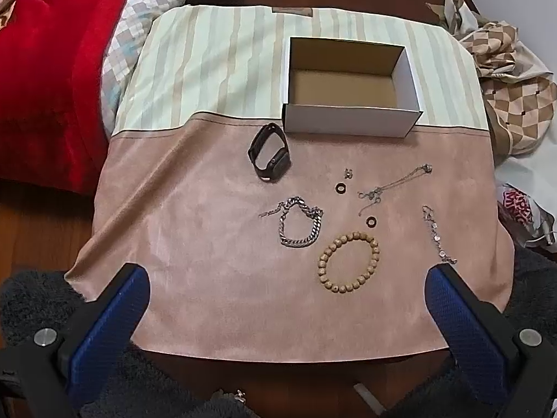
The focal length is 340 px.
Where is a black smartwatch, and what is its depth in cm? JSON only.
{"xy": [281, 162], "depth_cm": 42.2}
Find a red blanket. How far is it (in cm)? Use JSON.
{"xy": [10, 103], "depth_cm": 45.0}
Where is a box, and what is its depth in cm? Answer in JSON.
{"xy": [338, 86], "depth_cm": 50.0}
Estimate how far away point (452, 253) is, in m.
0.401
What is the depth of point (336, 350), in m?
0.352
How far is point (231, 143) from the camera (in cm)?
45.5
